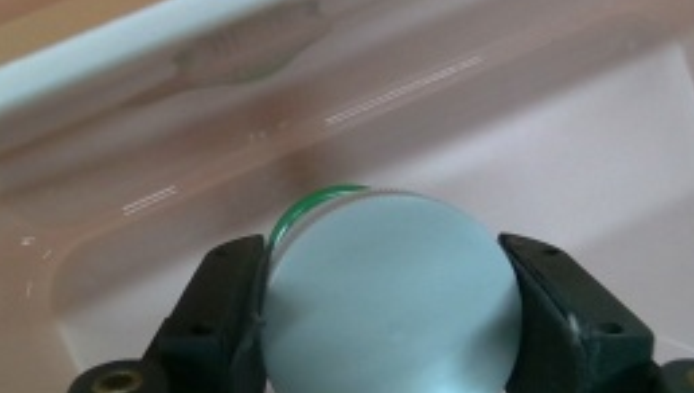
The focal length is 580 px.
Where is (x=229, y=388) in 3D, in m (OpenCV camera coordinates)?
(-0.015, 0.024, 0.072)

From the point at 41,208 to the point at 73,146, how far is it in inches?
0.77

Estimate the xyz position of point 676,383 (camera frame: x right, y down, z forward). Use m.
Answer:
(0.039, 0.022, 0.068)

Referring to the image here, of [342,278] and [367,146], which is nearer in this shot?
[342,278]

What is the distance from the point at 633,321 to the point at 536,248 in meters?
0.025

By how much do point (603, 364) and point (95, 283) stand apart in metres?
0.136

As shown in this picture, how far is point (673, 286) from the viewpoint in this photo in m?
0.187

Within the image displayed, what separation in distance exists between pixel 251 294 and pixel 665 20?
0.527ft

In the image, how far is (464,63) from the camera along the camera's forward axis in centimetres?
17.5

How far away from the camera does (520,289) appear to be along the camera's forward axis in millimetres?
91

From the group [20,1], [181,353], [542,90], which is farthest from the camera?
[542,90]

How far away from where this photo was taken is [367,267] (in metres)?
0.087

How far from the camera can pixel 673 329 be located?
0.188m

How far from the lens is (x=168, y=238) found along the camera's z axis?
0.537 feet

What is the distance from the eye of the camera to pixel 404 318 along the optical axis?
87 mm

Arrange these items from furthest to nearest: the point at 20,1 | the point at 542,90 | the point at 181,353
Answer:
the point at 542,90 → the point at 20,1 → the point at 181,353

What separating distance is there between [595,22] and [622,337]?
0.135 meters

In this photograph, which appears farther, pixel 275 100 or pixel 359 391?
pixel 275 100

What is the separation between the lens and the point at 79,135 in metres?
0.158

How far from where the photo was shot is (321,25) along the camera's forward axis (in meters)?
0.165

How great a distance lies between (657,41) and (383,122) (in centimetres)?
8.8

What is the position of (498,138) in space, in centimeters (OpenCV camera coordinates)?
(4.5, -1.7, 17.8)
